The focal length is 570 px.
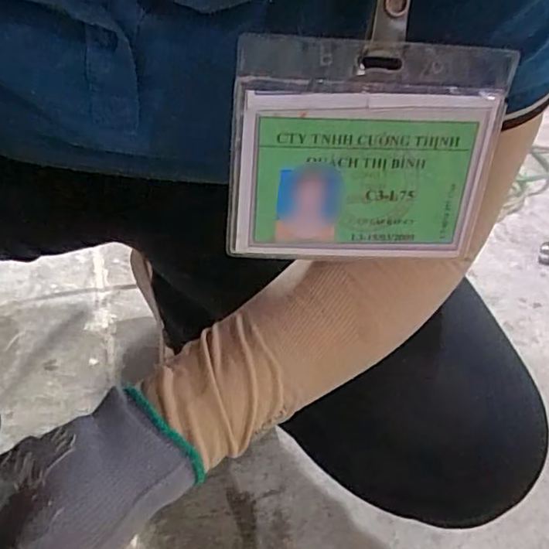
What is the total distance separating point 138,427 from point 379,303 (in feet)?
0.450

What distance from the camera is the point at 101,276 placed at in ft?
2.620

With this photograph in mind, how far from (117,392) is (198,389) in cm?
3.9

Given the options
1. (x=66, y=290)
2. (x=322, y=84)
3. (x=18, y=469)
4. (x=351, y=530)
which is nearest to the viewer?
(x=322, y=84)

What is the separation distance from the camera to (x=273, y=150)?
8.35 inches

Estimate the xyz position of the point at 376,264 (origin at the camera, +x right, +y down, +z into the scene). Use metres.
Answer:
(0.054, -0.005, 0.301)

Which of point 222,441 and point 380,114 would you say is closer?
point 380,114

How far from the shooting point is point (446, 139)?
217mm

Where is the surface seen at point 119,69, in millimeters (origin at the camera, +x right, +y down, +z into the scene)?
(-60, -79, 221)

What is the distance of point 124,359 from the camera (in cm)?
65.4

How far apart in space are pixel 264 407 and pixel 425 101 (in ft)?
0.526

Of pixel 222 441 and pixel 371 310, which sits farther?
pixel 371 310

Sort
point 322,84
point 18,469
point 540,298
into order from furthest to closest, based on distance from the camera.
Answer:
point 540,298, point 18,469, point 322,84

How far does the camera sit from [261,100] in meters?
0.202

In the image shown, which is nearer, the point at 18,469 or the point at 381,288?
the point at 18,469

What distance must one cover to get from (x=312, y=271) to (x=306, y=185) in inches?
3.78

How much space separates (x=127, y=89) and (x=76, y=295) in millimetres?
565

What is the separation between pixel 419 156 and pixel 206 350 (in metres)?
0.144

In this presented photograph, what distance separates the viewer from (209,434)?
272mm

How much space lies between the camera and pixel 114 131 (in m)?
0.249

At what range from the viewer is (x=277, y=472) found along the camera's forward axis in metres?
0.541

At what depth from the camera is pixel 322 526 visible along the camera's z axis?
1.640 ft

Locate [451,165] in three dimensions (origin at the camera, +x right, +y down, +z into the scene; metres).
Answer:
(0.069, -0.042, 0.222)
